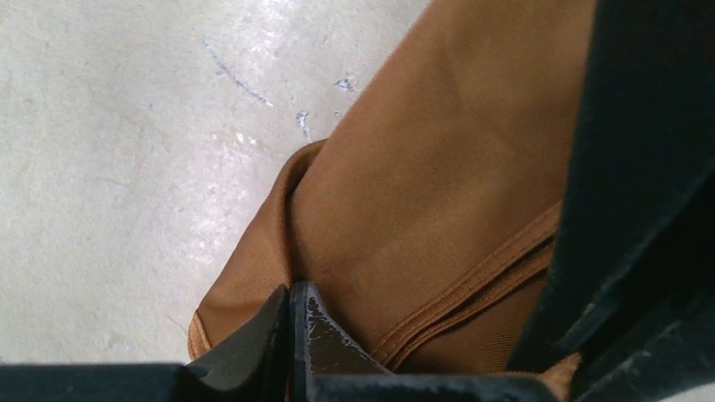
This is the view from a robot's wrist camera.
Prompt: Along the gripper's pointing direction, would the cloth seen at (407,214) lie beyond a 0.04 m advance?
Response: no

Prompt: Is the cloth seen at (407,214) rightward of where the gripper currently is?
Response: yes

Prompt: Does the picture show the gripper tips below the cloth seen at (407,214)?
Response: yes

